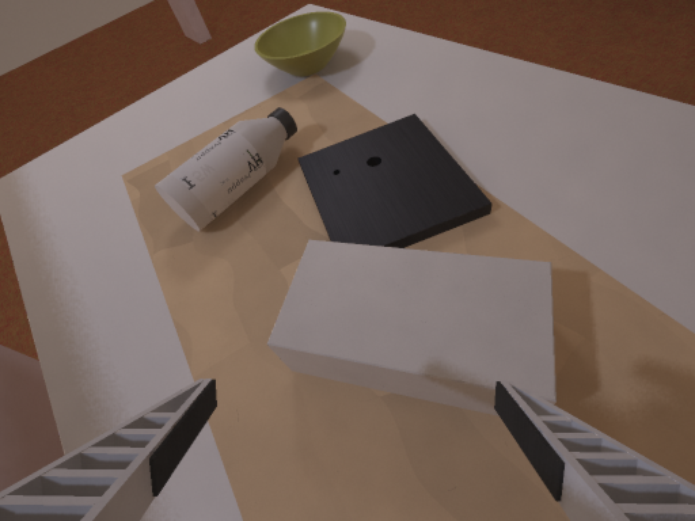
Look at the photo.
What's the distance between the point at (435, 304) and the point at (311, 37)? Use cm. 46.1
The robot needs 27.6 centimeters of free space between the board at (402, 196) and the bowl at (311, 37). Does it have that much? no
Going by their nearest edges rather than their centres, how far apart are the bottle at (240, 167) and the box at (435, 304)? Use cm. 12.2
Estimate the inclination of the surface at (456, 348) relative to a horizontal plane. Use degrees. 0
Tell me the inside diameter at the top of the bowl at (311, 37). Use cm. 11.3
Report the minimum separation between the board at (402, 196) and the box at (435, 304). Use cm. 0.5
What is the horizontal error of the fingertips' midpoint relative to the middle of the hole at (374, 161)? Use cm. 24.1
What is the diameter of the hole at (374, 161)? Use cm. 1.4
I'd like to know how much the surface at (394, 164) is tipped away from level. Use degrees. 0
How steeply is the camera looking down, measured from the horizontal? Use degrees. 53
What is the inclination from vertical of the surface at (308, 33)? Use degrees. 41
